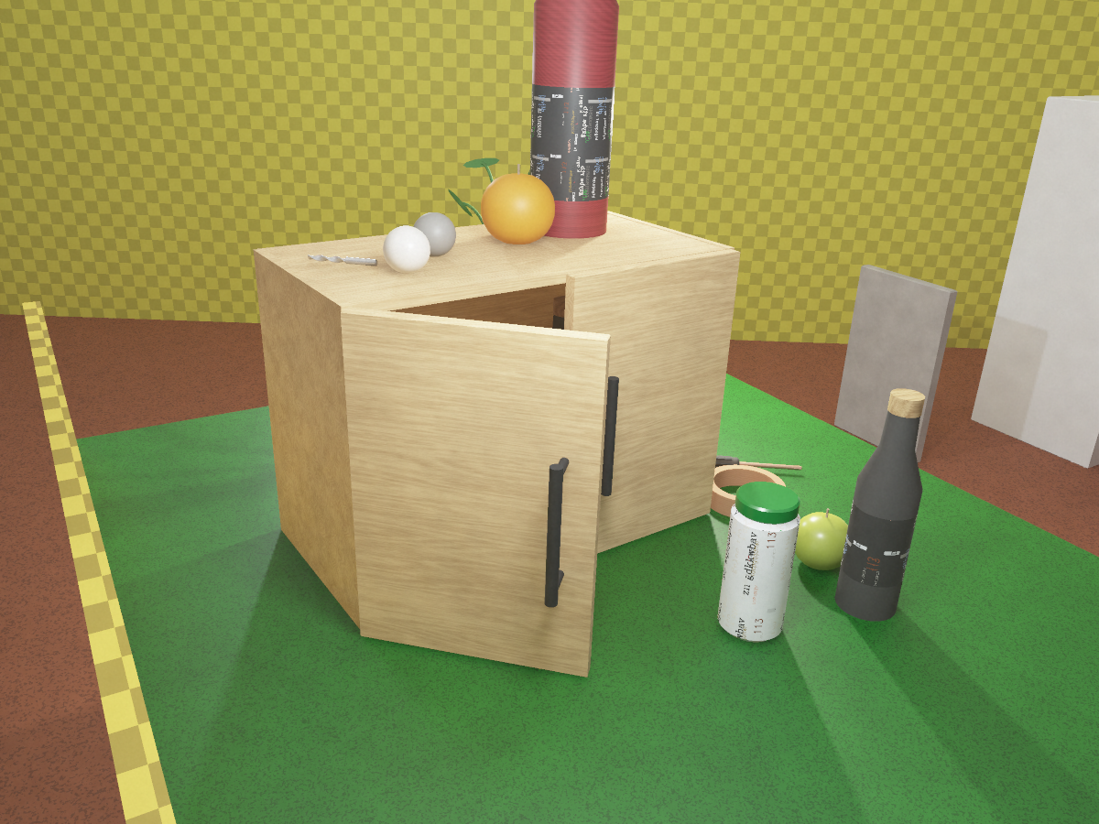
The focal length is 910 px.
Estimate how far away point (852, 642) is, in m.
0.870
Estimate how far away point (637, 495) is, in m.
0.999
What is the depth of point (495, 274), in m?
0.843
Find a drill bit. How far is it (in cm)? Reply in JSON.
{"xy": [345, 260], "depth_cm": 85.6}
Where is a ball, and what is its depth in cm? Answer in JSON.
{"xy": [437, 233], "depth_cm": 86.8}
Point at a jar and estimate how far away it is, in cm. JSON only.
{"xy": [758, 560], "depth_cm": 82.3}
